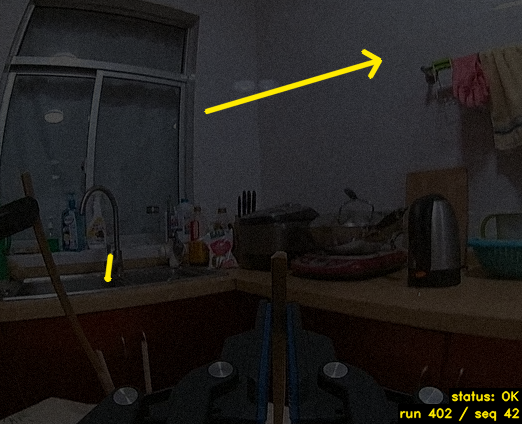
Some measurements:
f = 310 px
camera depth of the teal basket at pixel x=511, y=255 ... 22in
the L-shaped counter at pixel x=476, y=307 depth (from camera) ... 18in
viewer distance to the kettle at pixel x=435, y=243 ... 25in
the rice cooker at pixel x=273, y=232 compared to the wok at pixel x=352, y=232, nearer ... the wok
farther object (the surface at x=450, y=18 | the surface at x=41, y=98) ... the surface at x=41, y=98
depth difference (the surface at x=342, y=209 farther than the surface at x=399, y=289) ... 8in
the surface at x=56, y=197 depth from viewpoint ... 52in
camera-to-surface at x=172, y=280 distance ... 39in
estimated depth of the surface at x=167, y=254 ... 53in
